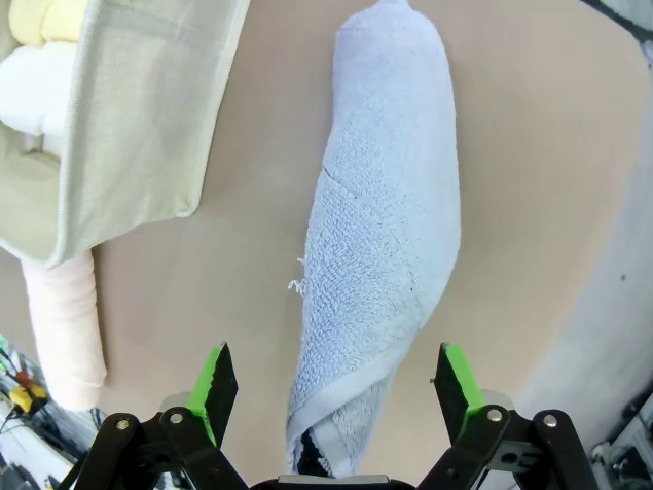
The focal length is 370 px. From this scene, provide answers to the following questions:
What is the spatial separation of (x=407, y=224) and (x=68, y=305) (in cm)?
33.1

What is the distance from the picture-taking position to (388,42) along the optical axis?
0.188m

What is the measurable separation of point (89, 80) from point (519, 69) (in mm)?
264

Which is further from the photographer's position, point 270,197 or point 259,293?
point 259,293

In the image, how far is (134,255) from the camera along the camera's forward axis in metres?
0.327

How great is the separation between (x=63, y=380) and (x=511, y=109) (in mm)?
493

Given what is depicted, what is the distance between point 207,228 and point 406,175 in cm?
19.9

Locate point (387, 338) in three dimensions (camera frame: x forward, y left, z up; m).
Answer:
(0.125, -0.021, -0.032)

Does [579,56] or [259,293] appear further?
[259,293]

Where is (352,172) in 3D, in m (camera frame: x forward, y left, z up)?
(0.156, -0.011, 0.031)

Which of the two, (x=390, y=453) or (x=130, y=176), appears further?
(x=390, y=453)

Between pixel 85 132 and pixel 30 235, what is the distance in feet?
0.310

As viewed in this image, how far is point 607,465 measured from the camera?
116.2cm

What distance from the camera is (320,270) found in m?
0.141

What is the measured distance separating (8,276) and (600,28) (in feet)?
2.359

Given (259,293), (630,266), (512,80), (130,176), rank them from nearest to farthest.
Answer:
1. (130,176)
2. (512,80)
3. (259,293)
4. (630,266)

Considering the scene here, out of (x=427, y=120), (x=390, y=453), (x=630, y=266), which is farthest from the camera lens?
(x=630, y=266)

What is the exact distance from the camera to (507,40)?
214mm

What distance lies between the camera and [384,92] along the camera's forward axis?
0.574ft

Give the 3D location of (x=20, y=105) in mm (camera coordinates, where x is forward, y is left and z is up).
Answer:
(224, 261, 121)

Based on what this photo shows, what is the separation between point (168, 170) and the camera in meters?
0.236

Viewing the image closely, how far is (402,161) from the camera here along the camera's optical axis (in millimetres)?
158

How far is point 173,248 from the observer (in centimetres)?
31.5
